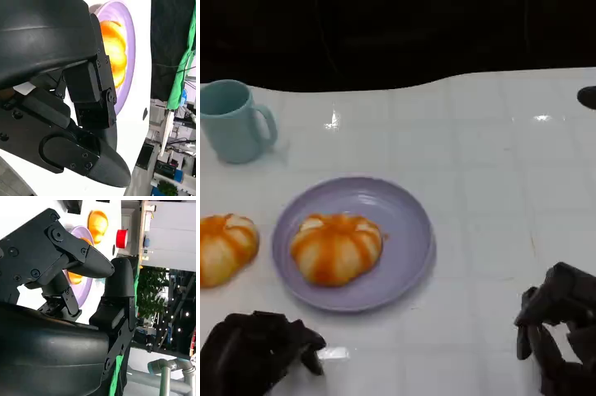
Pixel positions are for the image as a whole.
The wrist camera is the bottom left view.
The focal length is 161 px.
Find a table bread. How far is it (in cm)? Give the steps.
Position in the image: (97, 221)
Edges: (98, 210), (98, 243)
Size in the image = 243 − 210 = 33 px
Actual size ≈ 9.0 cm
Depth = focal length × actual size / size in the image = 161 × 9.0 / 33 = 43.9 cm
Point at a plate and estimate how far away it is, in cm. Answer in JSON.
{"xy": [83, 292], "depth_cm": 44.9}
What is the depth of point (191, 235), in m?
2.170
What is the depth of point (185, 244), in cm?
228.3
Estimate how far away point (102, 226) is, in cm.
45.3
